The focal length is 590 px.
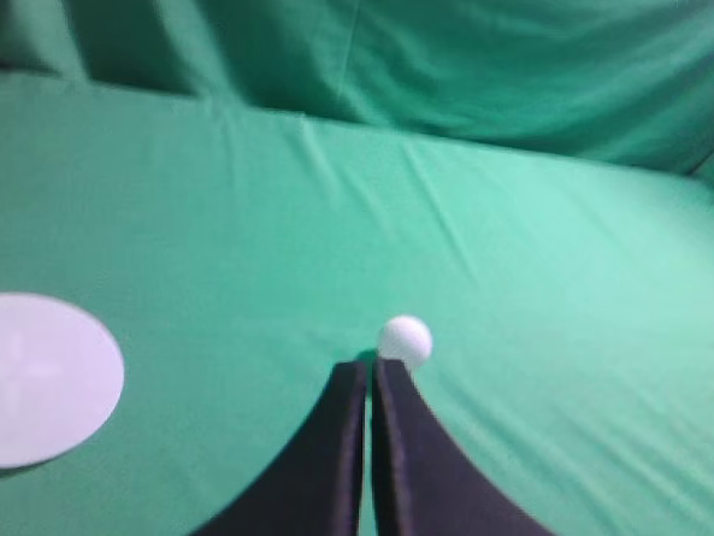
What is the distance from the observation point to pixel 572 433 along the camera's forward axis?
44.3cm

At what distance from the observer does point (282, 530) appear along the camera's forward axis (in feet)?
0.213

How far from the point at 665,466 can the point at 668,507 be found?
3.6cm

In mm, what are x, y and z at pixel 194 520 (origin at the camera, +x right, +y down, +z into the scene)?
(-85, 133, 319)

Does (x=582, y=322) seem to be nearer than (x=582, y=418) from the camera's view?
No

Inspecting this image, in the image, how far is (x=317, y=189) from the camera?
605 mm

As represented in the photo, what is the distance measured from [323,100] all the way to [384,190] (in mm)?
183

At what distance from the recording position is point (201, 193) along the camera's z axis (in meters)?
0.543

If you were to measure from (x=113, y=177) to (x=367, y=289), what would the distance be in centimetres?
24.5

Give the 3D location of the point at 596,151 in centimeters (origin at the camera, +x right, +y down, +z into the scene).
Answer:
(35.7, -17.4, 87.9)

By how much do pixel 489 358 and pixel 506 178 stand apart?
0.339 meters

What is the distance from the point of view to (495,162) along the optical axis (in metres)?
0.780

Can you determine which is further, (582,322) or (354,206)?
(354,206)

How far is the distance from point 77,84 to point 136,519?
1.607 feet

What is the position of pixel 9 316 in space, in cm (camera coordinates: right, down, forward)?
(-21.4, 2.9, 37.1)

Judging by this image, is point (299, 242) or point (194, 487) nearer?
point (194, 487)

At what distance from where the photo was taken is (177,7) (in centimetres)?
64.1

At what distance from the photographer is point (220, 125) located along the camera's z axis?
2.134 ft

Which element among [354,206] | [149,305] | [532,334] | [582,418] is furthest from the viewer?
[354,206]

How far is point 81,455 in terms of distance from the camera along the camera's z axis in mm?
328

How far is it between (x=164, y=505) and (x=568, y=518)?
0.815 ft

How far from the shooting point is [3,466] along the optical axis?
30.7cm

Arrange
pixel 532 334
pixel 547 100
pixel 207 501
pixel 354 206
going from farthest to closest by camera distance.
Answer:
pixel 547 100 > pixel 354 206 > pixel 532 334 > pixel 207 501
